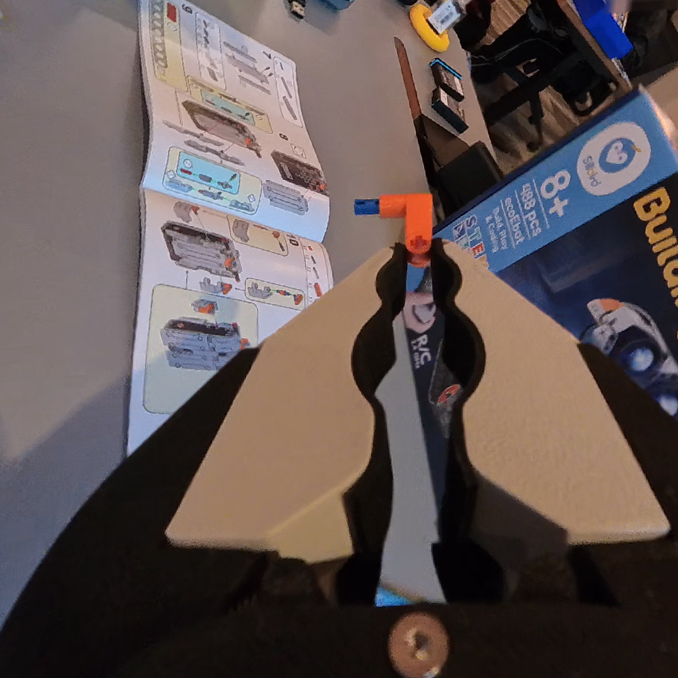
Am I right that the open instruction booklet near (226, 210) is closer to the camera than the surface at (171, 425), or not?
a) Yes b) No
b)
How much farther from the camera is the grey table near (17, 309) than the small orange elbow connector near (410, 213)?
a) 9.6 centimeters b) 18.6 centimeters
a)
How much more distant from the viewpoint is the surface at (393, 15) than the blue kit box near (673, 276)?
a) 19.5 centimeters b) 37.3 centimeters
b)
Is the surface at (149, 170) nearer than 13 centimeters to the camera or not?
a) No b) Yes
a)
